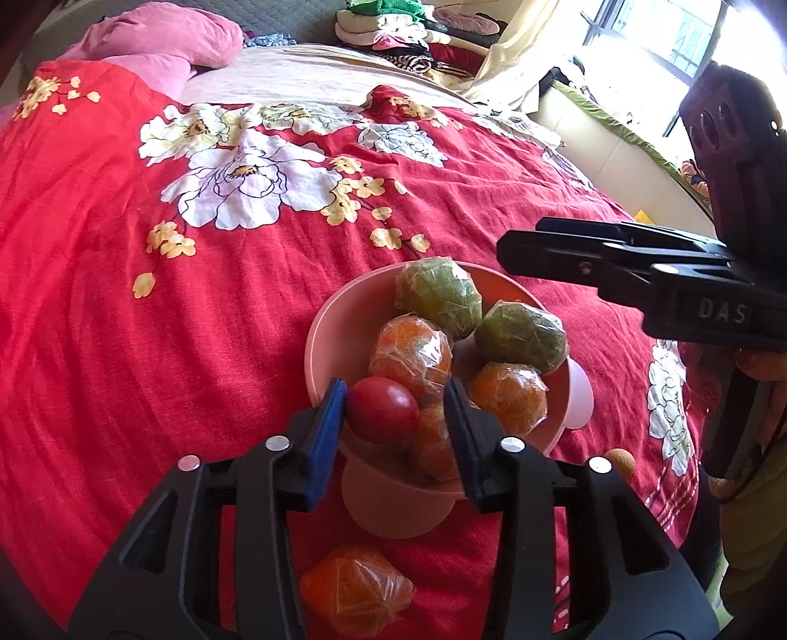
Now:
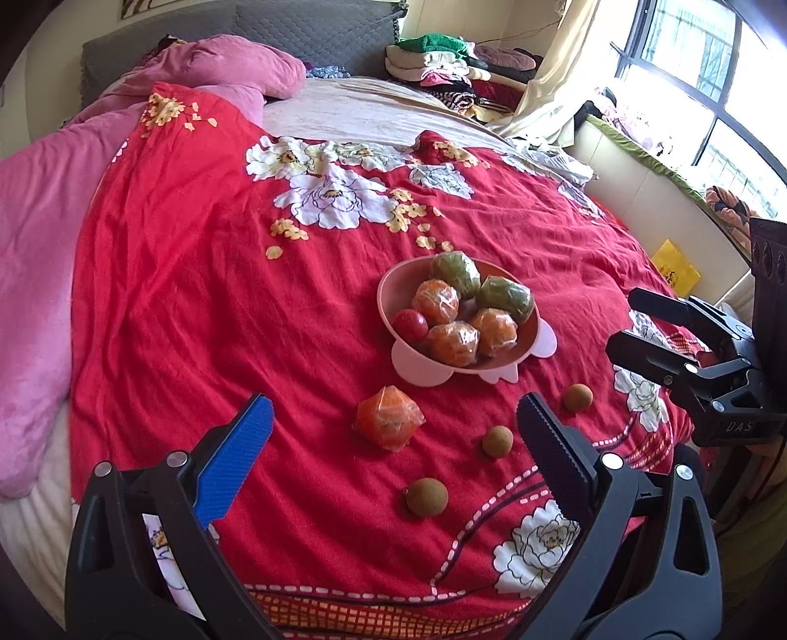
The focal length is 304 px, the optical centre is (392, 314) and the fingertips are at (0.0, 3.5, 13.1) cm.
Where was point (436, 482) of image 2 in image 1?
out of view
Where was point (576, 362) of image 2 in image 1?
[611, 413]
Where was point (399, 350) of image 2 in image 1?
[356, 481]
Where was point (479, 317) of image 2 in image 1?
[490, 382]
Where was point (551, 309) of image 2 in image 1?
[577, 335]
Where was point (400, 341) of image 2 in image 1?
[357, 464]
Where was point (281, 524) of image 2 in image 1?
out of view
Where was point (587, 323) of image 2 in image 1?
[619, 351]
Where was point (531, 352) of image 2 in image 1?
[566, 425]
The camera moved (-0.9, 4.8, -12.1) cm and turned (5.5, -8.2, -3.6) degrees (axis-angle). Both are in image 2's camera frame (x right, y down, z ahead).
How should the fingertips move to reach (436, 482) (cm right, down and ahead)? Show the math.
In image 1: out of view, so can't triangulate
Depth by eye ≈ 16.8 cm
Right of the camera ≈ 2.7 cm
Down from the camera ≈ 10.5 cm
From the fingertips = (right, down, depth) − fingertips = (2.7, 10.5, 16.8) − (0.0, 3.5, 13.1) = (2.7, 7.0, 3.7) cm
Would the fingertips close on that exact spot? no
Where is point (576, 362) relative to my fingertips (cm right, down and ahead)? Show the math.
In image 1: (611, 413)
Lens distortion: too large to triangulate
Depth by eye ≈ 25.4 cm
Right of the camera ≈ 17.9 cm
Down from the camera ≈ 4.7 cm
From the fingertips = (right, down, depth) − fingertips = (17.9, 4.7, 25.4) − (0.0, 3.5, 13.1) = (17.9, 1.2, 12.3) cm
Would the fingertips close on that exact spot? no
